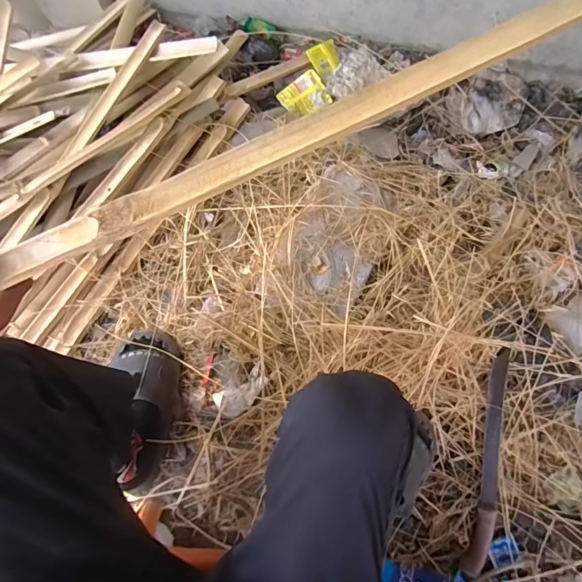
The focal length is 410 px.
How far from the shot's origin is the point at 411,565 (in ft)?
2.443

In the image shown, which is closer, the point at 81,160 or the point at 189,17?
the point at 81,160

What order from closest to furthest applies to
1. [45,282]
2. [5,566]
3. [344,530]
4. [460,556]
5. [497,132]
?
1. [344,530]
2. [5,566]
3. [460,556]
4. [45,282]
5. [497,132]

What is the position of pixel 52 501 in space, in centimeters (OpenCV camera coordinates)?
(-22.2, 19.6, 40.9)

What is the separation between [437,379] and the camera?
29.99 inches

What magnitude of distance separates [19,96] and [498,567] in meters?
1.329

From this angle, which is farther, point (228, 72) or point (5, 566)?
point (228, 72)

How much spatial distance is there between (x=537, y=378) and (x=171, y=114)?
927 millimetres

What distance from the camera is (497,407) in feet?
2.554

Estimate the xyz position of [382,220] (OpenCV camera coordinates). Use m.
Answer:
(0.191, -0.146, 0.827)

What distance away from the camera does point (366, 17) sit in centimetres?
100.3

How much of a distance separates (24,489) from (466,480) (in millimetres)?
719

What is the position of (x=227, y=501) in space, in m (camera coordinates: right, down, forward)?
(-0.116, 0.389, 0.788)

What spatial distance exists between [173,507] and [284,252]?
51.3cm

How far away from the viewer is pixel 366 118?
1.159ft

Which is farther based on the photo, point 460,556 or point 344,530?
point 460,556

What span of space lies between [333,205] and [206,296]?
1.063 ft

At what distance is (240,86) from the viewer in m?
1.002

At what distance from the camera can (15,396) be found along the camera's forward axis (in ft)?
1.228

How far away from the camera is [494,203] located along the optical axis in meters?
0.955

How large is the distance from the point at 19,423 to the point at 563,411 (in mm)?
907

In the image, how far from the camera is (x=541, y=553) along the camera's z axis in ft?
2.443

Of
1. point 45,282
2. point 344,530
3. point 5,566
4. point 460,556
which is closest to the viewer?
point 344,530
